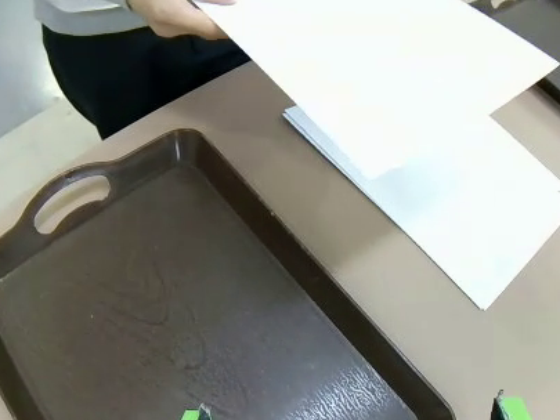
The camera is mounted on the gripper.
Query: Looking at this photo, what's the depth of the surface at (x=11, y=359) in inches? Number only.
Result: 15.1
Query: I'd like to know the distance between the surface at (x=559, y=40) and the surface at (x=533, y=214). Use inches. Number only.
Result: 14.5
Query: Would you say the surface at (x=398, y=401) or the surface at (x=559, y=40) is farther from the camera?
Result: surface at (x=559, y=40)
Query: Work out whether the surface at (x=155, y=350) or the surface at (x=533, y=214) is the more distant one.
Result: surface at (x=533, y=214)
